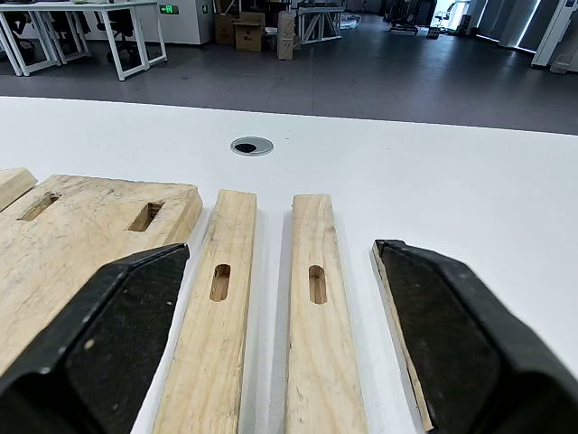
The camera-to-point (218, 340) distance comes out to 147 millimetres.
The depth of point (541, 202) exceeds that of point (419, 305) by 233 millimetres.
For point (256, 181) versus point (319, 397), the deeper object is point (256, 181).
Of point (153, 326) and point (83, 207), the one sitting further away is point (83, 207).
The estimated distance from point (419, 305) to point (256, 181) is 261 millimetres.
